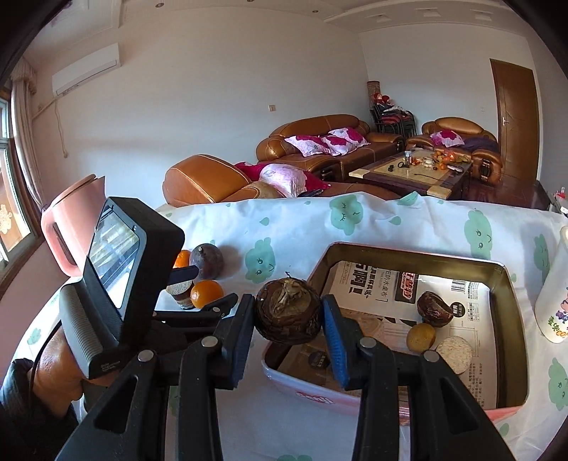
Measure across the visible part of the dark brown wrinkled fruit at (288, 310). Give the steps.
Real span ≈ 3.7 cm
Edges: (288, 276), (288, 345)
Apparent span = 345 - 276 = 69 px
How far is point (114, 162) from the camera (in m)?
1.570
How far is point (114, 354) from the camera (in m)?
0.091
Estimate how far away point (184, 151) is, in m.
2.033
